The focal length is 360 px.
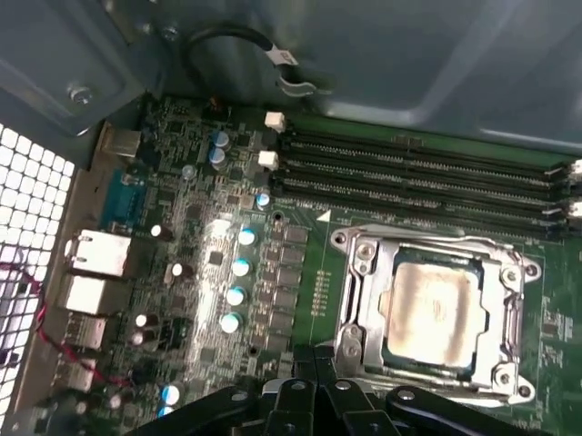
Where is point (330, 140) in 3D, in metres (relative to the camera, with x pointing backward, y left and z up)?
(-0.186, -0.021, 0.042)

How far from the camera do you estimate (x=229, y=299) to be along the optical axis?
0.551 ft

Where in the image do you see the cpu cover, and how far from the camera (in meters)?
(363,300), 0.169 meters

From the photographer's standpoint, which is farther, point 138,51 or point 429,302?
point 429,302

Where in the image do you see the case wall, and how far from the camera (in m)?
[409, 54], 0.139 m

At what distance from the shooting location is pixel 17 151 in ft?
0.40

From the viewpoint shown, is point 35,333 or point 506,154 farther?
point 506,154

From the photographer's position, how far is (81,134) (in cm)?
15.1

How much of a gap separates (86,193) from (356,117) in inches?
5.37

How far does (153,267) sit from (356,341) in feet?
0.34

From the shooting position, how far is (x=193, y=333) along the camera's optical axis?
0.570 feet

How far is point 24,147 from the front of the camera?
0.403 ft

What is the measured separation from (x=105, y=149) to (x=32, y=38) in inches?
2.67

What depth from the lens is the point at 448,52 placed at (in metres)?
0.13

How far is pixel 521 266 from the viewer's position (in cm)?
17.1

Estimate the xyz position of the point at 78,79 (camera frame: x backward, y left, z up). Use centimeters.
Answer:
(-11.8, 6.9, 4.7)

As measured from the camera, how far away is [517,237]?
0.583ft

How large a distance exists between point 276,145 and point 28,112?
9.7cm
